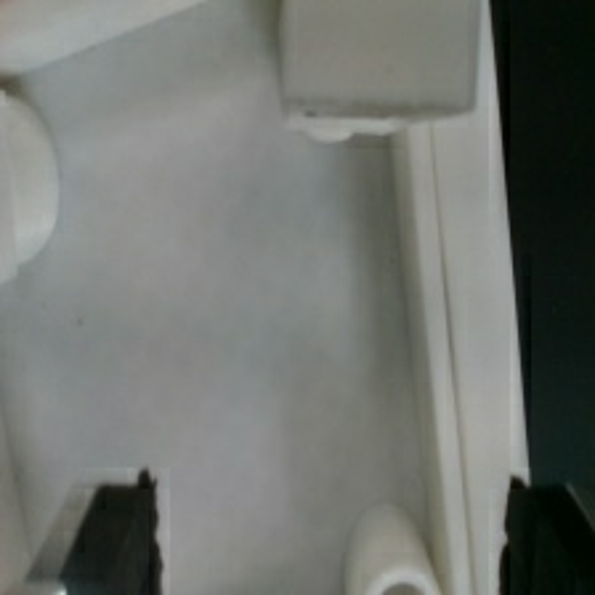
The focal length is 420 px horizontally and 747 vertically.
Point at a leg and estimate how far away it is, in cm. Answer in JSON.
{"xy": [386, 67], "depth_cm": 6.1}
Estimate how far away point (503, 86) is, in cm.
15.4
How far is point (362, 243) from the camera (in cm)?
15.7
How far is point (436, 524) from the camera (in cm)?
15.3
